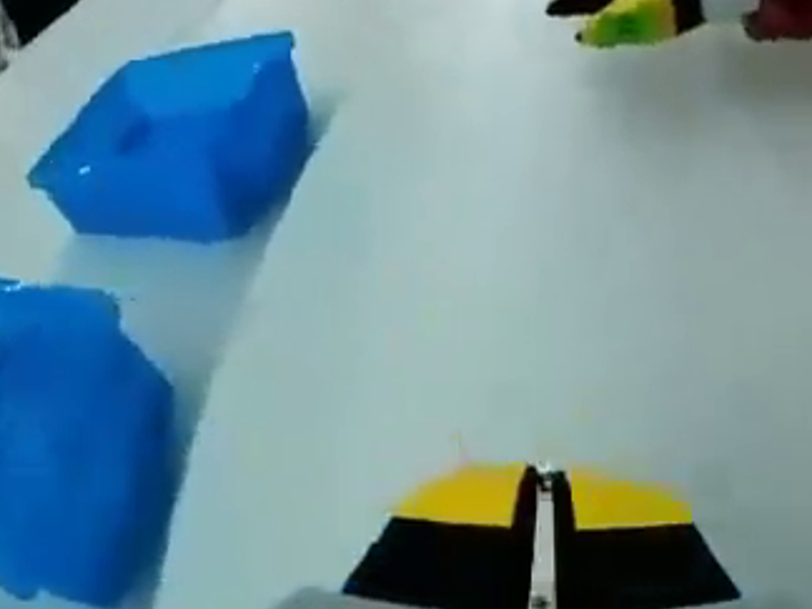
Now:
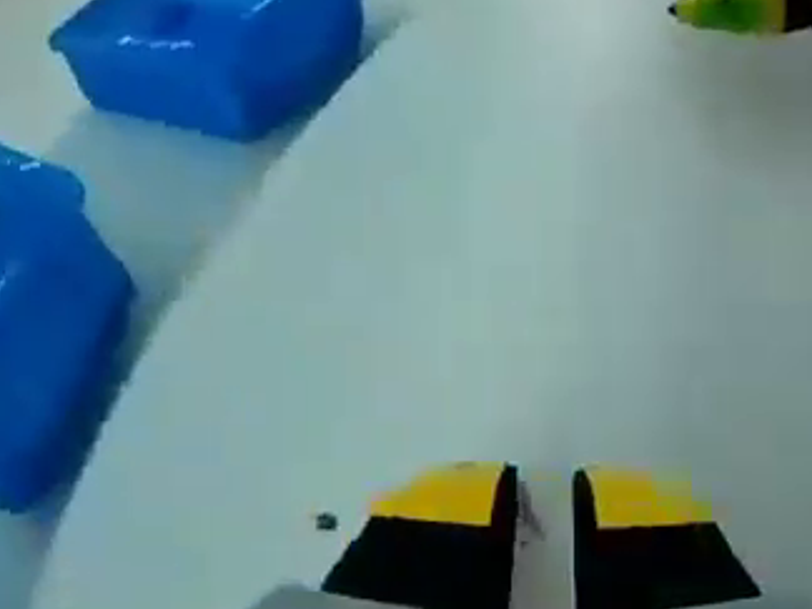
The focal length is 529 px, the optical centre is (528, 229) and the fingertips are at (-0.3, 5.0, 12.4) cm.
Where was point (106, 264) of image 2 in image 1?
[141, 366]
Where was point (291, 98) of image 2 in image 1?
[264, 190]
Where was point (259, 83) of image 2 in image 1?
[232, 182]
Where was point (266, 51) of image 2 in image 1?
[231, 151]
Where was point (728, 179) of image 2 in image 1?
[660, 181]
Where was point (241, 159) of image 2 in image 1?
[231, 254]
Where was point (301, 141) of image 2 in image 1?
[282, 227]
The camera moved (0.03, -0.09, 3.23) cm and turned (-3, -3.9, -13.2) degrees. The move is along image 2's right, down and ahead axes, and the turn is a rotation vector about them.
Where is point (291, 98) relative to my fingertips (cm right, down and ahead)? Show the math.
Same point in image 1: (264, 190)
Lens distortion: too large to triangulate
Estimated depth ~ 22.2 cm
Right of the camera ~ -11.0 cm
Down from the camera ~ -6.1 cm
Offset = (right, down, depth) - fingertips = (-11.0, -6.1, 22.2) - (-0.3, 5.0, 12.4) = (-10.7, -11.1, 9.8) cm
If I closed now, would that point be between the fingertips? no
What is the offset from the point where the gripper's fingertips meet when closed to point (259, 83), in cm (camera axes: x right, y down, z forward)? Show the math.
Same point in image 1: (232, 182)
Lens distortion: large, but it has little effect on this depth
Without the rotation = (232, 182) rotated by (3, 3.9, 13.2) degrees = (296, 95)
Parallax in x = 296 - 259 = 37 px
Pixels from centre = 296 - 528 = -232 px
Depth = (focal length * move right - pixels from centre * move ahead) / parallax = (529 * 0.03 - (-232) * 3.23) / 37 = (15.87 - (-749.36)) / 37 = 765.23 / 37 = 20.7 cm
Right of the camera ~ -12.0 cm
Down from the camera ~ -6.5 cm
Offset = (right, down, depth) - fingertips = (-12.0, -6.5, 20.7) - (-0.3, 5.0, 12.4) = (-11.7, -11.5, 8.3) cm
If I closed now, would that point be between the fingertips? no
